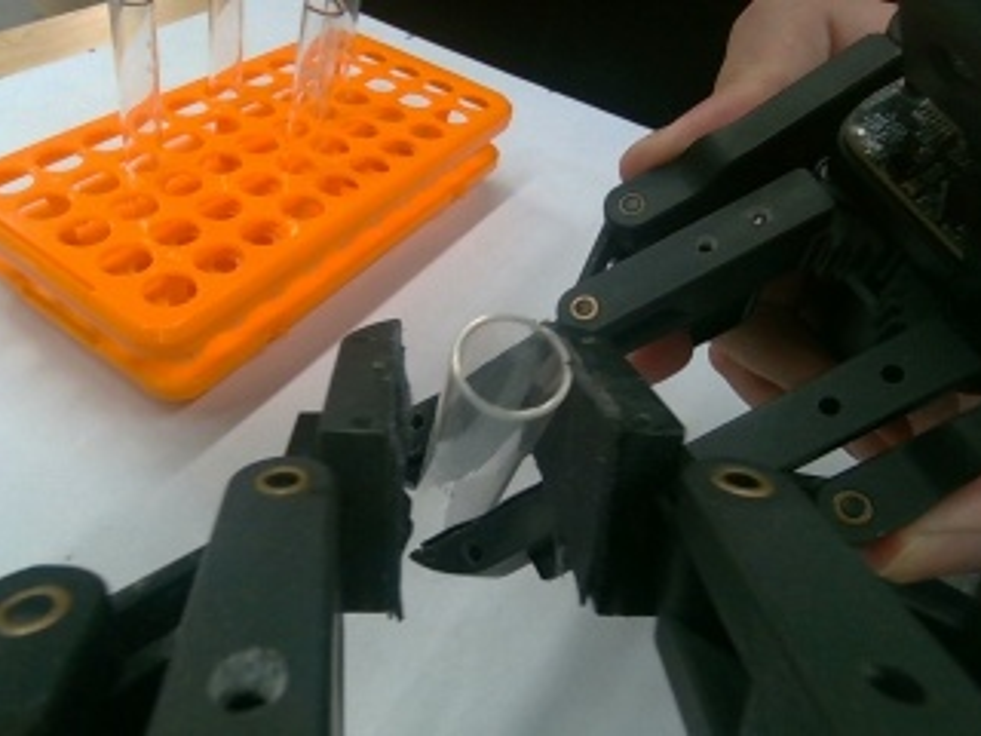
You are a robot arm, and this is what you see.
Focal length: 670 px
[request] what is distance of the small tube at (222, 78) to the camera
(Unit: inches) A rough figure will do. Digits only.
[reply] 13
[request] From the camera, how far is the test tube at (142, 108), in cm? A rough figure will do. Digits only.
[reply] 25
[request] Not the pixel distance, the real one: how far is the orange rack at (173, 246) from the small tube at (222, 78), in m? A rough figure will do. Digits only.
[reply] 0.11
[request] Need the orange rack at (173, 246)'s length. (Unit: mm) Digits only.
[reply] 241
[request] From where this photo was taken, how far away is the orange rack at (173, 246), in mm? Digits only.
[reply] 252
